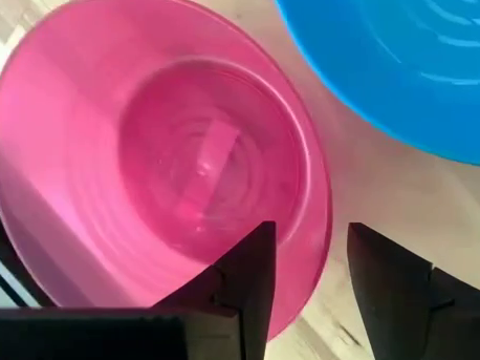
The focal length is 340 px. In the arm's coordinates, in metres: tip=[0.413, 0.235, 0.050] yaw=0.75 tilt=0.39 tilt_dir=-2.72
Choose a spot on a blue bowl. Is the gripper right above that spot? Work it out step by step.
Blue bowl: at (477, 69)
Spot straight below the gripper: (349, 202)
Error right in the image ≈ 0.044 m
Error up in the image ≈ 0.053 m
Image right, in the arm's axes = (cos(yaw), sin(yaw)) = (cos(0.75), sin(0.75)) = (0.732, 0.682)
Image up, in the arm's axes = (-sin(yaw), cos(yaw)) = (-0.682, 0.732)
Move = error right × image right + error up × image up = 0.044 × (0.732, 0.682) + 0.053 × (-0.682, 0.732) = (-0.004, 0.069) m
Goal = tip + move = (0.413, 0.235) + (-0.004, 0.069) = (0.409, 0.304) m
Distance to move = √((-0.004)² + 0.069²) = 0.069 m
Lined up (within 0.02 m)? 0.069 ≥ 0.02, so no
